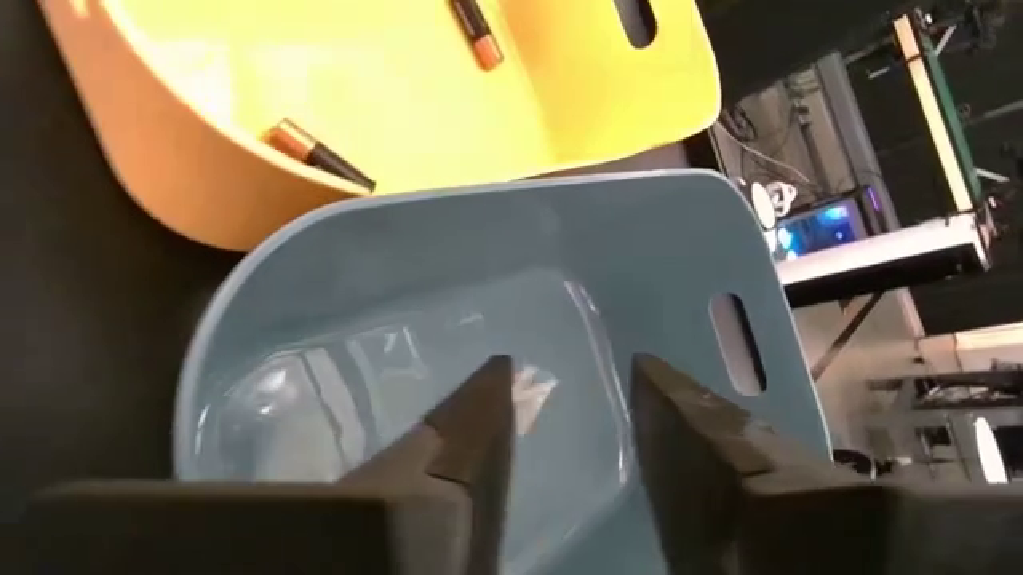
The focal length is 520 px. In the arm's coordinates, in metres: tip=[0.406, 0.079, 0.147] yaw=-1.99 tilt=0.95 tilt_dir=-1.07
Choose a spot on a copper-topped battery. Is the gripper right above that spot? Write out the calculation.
Copper-topped battery: pixel (285, 136)
Where the gripper would land: (310, 425)
Error right in the picture: about -0.030 m
Error up in the picture: about 0.122 m
Picture right, in the arm's axes = (cos(yaw), sin(yaw)) = (cos(-1.99), sin(-1.99)) = (-0.407, -0.913)
Picture up, in the arm's axes = (-sin(yaw), cos(yaw)) = (0.913, -0.407)
Move = error right * picture right + error up * picture up = -0.030 * (-0.407, -0.913) + 0.122 * (0.913, -0.407) = (0.124, -0.022) m
Goal = tip + move = (0.406, 0.079) + (0.124, -0.022) = (0.530, 0.057) m
Distance to move = sqrt(0.124^2 + (-0.022)^2) = 0.126 m
Lined up (within 0.02 m)? 0.126 >= 0.02, so no
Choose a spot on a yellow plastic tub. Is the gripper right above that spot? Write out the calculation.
Yellow plastic tub: pixel (194, 71)
Where the gripper would land: (310, 425)
Error right in the picture: about -0.069 m
Error up in the picture: about 0.143 m
Picture right, in the arm's axes = (cos(yaw), sin(yaw)) = (cos(-1.99), sin(-1.99)) = (-0.407, -0.913)
Picture up, in the arm's axes = (-sin(yaw), cos(yaw)) = (0.913, -0.407)
Move = error right * picture right + error up * picture up = -0.069 * (-0.407, -0.913) + 0.143 * (0.913, -0.407) = (0.159, 0.005) m
Goal = tip + move = (0.406, 0.079) + (0.159, 0.005) = (0.565, 0.084) m
Distance to move = sqrt(0.159^2 + 0.005^2) = 0.159 m
Lined up (within 0.02 m)? 0.159 >= 0.02, so no
